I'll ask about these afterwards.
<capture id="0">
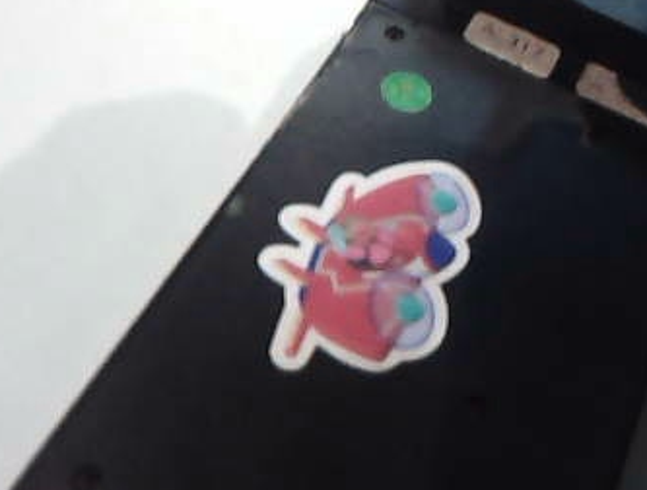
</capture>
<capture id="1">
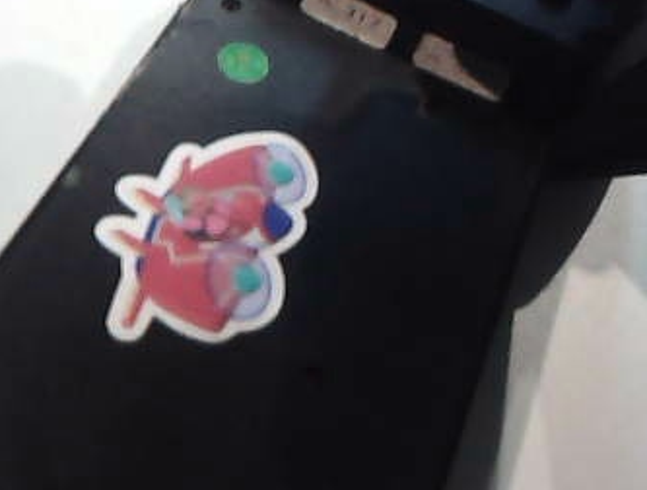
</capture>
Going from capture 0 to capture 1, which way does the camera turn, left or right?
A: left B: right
B
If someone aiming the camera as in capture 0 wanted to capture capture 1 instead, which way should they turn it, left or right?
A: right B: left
A
